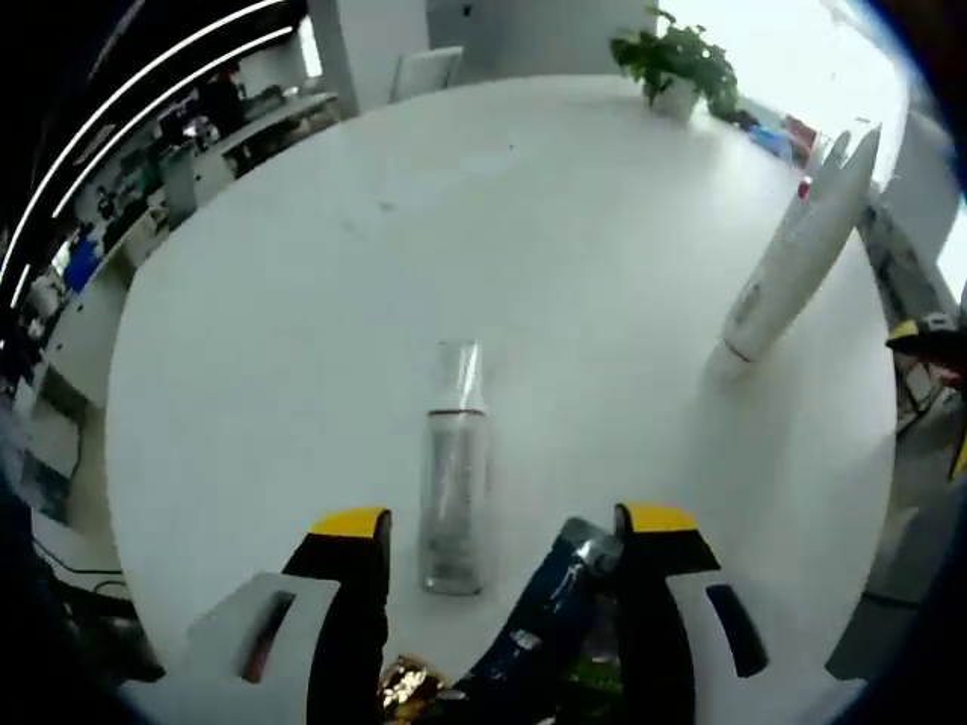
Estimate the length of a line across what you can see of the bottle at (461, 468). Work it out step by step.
Real size ~ 2.7 cm
Endpoints: (425, 468), (487, 468)
Size in the image = 487 - 425 = 62 px
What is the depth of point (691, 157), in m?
0.384
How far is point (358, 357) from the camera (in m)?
0.197
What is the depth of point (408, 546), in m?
0.136
